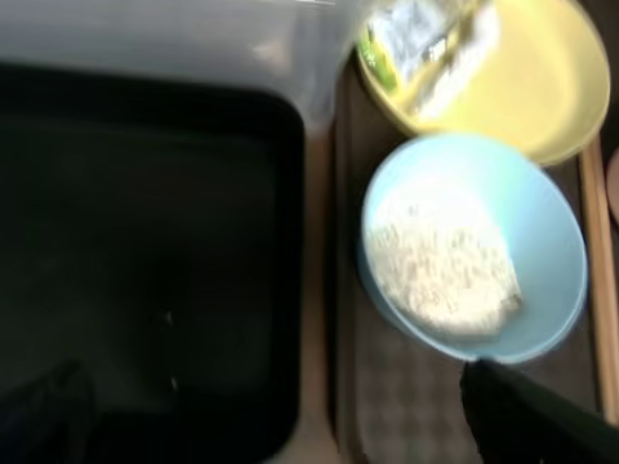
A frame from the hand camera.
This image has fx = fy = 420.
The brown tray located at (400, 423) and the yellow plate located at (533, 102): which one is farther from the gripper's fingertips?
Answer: yellow plate
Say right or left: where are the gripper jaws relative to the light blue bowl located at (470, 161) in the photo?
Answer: left
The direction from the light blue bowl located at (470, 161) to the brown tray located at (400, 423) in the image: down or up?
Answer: down
